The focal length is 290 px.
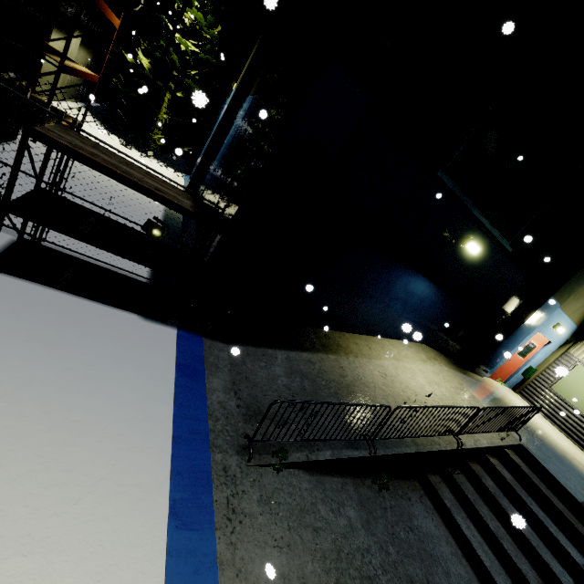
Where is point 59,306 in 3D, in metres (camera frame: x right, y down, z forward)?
(-3.40, 0.21, 4.27)

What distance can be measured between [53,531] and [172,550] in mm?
1003

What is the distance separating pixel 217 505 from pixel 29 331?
10.3 feet

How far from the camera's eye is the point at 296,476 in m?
4.21

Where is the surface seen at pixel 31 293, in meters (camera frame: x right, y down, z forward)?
(-3.72, 0.02, 4.17)

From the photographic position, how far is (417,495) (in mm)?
5469

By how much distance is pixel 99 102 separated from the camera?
68.5ft

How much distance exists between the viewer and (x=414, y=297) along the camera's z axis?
8.30 m

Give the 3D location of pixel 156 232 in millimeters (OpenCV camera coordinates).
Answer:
(-2315, -1021, 4988)

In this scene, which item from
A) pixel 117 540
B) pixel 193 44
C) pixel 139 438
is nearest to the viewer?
pixel 117 540

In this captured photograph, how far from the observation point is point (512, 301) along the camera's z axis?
9.80m

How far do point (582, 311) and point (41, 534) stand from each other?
15.6m

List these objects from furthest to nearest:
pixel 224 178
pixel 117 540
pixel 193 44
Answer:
pixel 193 44 → pixel 224 178 → pixel 117 540

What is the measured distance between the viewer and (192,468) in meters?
3.45

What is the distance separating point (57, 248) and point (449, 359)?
11246mm

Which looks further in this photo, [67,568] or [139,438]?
[139,438]

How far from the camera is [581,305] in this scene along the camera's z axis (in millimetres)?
10680

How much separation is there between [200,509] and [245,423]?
1.38m

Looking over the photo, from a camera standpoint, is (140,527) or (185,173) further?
(185,173)

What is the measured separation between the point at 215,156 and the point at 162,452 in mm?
12976

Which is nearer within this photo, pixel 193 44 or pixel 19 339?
pixel 19 339

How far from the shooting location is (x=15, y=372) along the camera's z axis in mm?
3193

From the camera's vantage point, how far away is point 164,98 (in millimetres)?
15492
